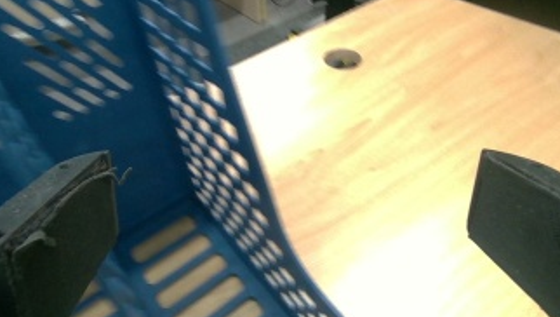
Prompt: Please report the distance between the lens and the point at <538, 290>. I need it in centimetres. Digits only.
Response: 7.8

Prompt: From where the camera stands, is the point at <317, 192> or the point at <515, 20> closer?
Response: point at <317, 192>

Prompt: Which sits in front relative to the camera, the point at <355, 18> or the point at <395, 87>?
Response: point at <395, 87>

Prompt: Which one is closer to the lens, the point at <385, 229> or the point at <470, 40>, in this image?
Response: point at <385, 229>

